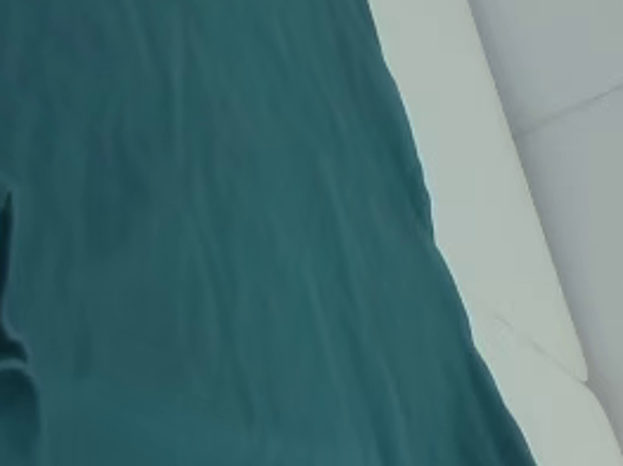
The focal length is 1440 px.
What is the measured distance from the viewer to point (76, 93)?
1.434 ft

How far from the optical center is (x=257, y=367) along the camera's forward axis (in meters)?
0.467

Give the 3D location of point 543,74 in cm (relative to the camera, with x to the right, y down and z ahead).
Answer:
(16.3, -11.2, 103.7)

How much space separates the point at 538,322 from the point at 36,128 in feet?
1.704

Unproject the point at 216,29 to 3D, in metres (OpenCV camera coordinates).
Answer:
(-0.037, -0.080, 0.569)

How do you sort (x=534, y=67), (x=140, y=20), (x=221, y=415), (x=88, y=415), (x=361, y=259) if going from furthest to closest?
(x=534, y=67) > (x=361, y=259) > (x=140, y=20) > (x=221, y=415) > (x=88, y=415)

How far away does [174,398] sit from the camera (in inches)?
16.09

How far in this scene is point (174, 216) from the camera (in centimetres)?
46.1

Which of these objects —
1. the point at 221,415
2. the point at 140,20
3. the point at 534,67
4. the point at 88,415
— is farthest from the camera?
the point at 534,67

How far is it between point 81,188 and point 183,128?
9.1 cm

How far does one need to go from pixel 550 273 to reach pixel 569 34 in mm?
185

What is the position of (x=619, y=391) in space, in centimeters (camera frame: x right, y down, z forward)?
(19.6, 10.2, 93.4)

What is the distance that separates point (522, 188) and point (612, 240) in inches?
2.72

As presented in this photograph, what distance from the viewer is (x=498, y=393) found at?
2.169ft

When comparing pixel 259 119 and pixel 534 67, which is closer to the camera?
pixel 259 119

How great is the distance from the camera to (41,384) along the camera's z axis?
349 mm

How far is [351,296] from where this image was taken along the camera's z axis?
0.575 metres

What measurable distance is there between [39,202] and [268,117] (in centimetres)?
20.3

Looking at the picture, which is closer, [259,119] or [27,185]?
[27,185]

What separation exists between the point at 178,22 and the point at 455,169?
329 mm

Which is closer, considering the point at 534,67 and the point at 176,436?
the point at 176,436

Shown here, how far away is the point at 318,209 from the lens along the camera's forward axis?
1.920ft

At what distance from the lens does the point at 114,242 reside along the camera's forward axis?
16.40 inches
